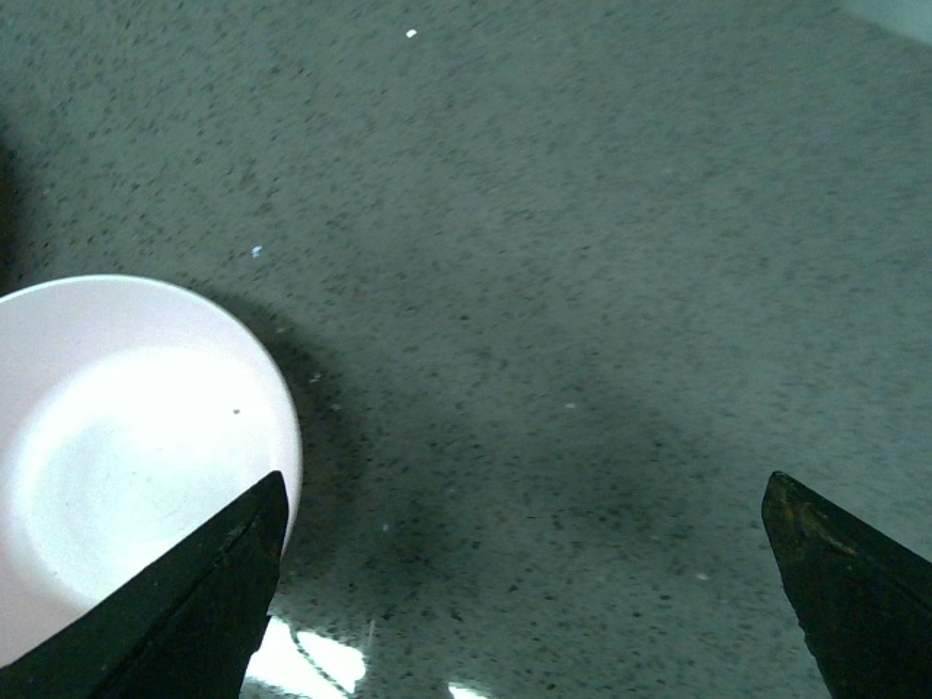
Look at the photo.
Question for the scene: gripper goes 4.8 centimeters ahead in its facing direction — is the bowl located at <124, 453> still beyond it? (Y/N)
Y.
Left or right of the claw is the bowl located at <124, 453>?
Left.
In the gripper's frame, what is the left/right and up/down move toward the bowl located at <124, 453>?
Left: 13.2 centimeters; down: 6.5 centimeters.
